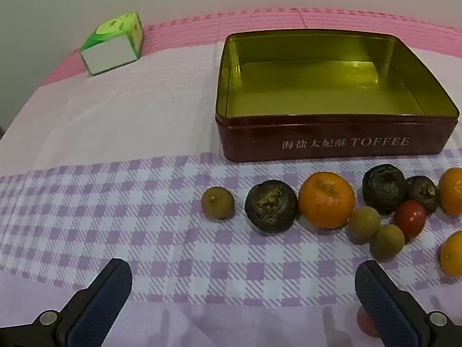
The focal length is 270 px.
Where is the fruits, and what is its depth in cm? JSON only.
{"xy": [325, 200], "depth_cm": 17.4}
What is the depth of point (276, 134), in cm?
21.1
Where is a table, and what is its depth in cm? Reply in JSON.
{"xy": [77, 133], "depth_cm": 30.2}
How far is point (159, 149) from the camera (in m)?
0.26
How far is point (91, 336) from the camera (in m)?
0.07
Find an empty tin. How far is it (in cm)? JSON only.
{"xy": [336, 144], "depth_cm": 21.7}
